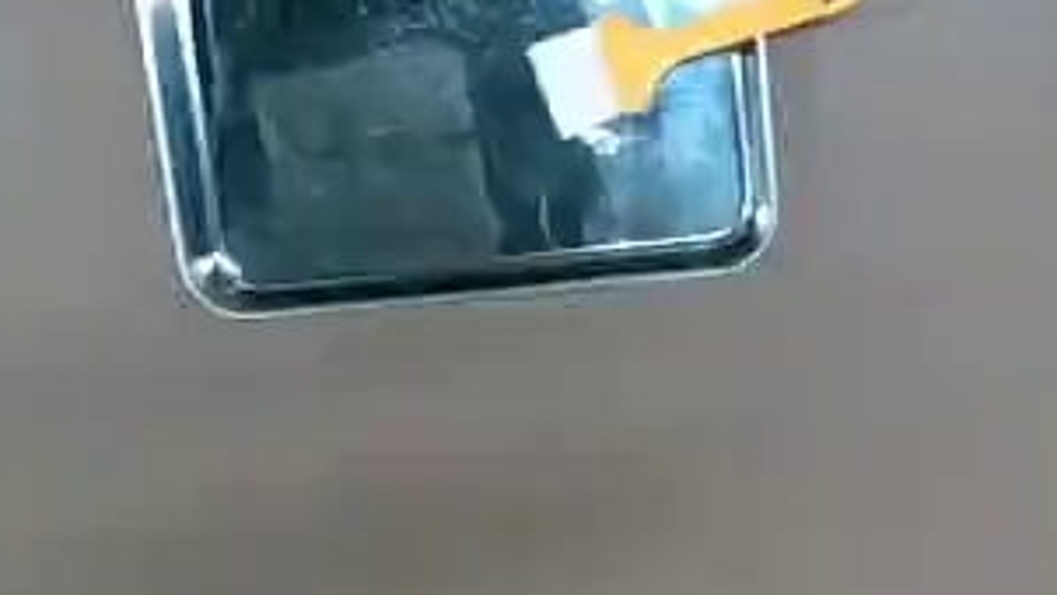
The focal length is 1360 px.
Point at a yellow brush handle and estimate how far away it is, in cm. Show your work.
Pixel: (642, 54)
Endpoints: (611, 68), (856, 6)
Apparent span = sqrt((856 - 611)^2 + (68 - 6)^2) = 253 px
True span ≈ 10.7 cm
Distance from the camera = focal length * true span / apparent span = 1360 * 10.7 / 253 = 57.5 cm
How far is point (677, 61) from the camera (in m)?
0.58
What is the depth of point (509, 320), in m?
0.62
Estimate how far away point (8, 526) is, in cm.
64.5
